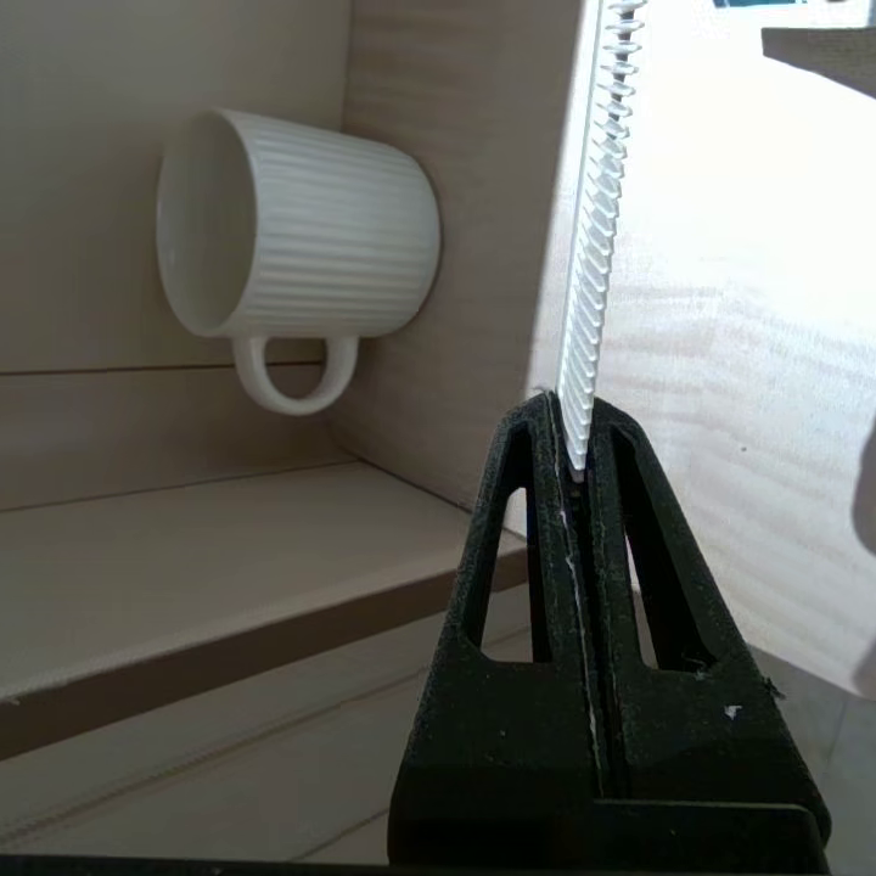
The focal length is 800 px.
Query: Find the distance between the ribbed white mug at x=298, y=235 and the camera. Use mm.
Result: About 307 mm.
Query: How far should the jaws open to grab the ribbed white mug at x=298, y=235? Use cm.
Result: It's about 12 cm across.
